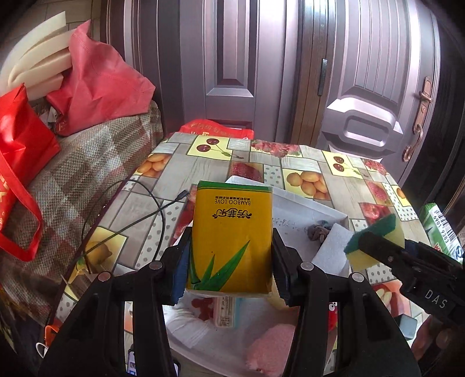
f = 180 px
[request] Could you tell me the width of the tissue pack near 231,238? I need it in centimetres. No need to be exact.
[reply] 5 cm.
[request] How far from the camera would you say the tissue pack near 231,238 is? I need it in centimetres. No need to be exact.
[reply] 10 cm.
